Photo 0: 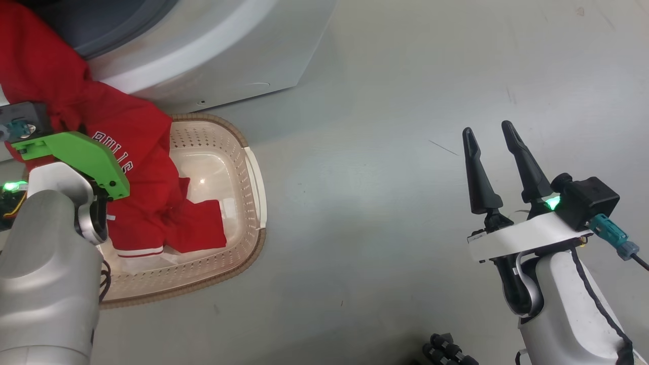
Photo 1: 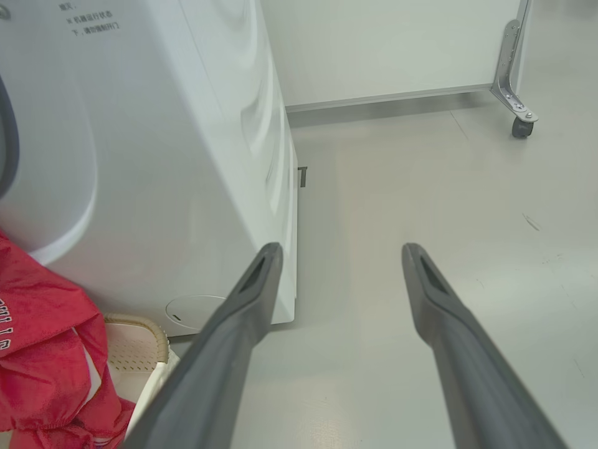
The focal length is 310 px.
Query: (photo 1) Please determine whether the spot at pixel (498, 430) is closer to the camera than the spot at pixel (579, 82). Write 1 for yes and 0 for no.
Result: 1
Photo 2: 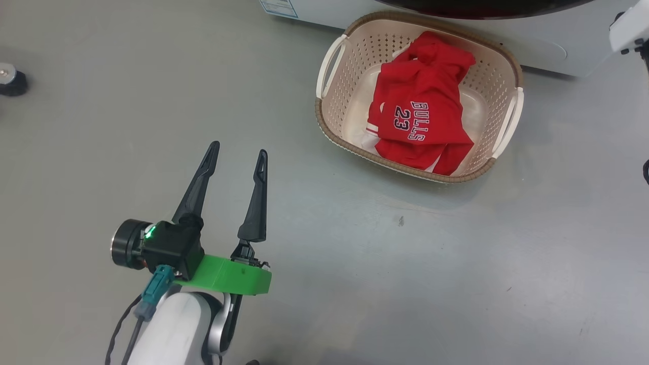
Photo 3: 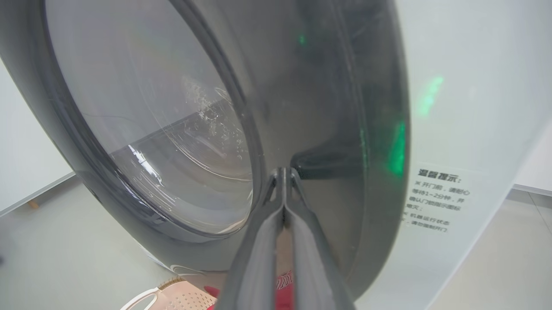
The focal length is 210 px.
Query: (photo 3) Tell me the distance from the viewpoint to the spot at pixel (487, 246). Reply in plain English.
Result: I'd estimate 19.4 in.
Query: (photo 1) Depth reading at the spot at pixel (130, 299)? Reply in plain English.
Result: Depth: 14.9 in.
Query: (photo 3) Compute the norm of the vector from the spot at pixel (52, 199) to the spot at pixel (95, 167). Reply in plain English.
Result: About 35.0 in, straight-line.
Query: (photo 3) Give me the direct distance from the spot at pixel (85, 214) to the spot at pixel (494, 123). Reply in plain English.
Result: Somewhere around 41.1 in.
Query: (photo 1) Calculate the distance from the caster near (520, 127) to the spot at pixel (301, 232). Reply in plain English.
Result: It comes to 23.3 in.
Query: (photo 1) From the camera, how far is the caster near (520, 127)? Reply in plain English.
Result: Maybe 27.5 in.
